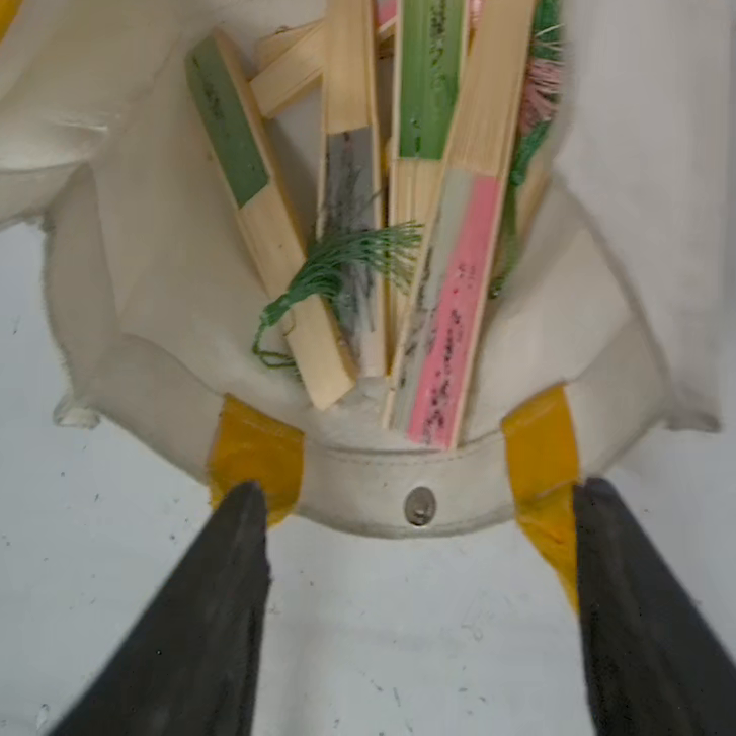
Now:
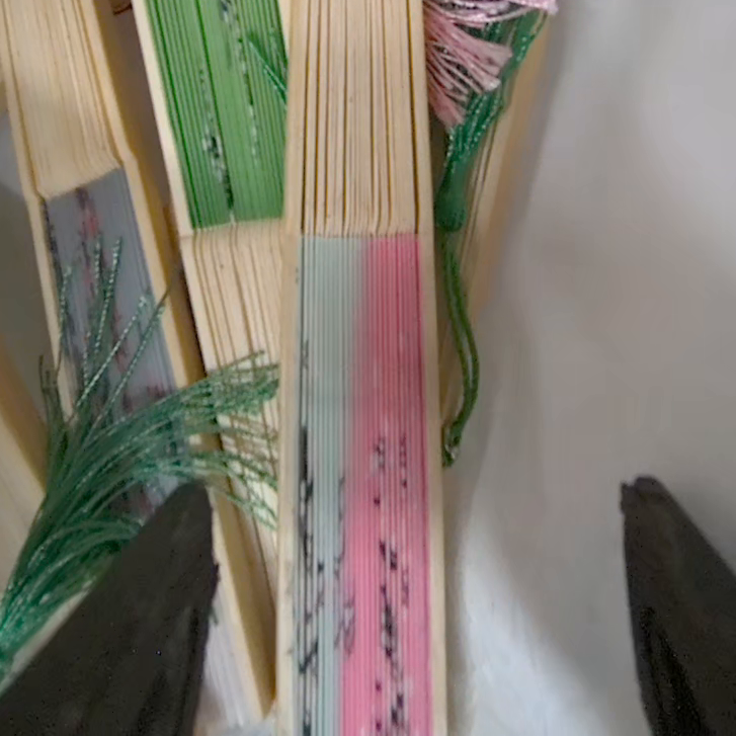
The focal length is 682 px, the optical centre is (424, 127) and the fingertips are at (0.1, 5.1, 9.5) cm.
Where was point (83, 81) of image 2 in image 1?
[360, 84]
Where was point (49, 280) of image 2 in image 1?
[322, 171]
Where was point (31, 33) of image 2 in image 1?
[340, 60]
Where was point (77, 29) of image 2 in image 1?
[362, 61]
